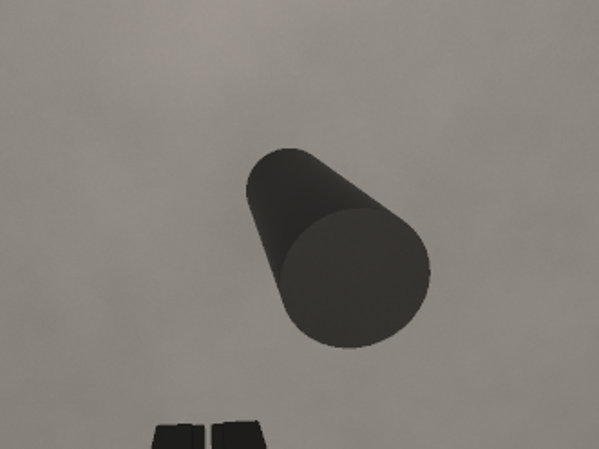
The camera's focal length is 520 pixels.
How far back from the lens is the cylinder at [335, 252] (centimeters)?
9.0 cm
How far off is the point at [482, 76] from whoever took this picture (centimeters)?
16.6 cm
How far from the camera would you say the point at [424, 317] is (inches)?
7.3 in
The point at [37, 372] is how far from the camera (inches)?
6.5 in
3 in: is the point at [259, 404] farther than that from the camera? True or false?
True
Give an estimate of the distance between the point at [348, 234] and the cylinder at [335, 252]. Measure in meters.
0.004 m
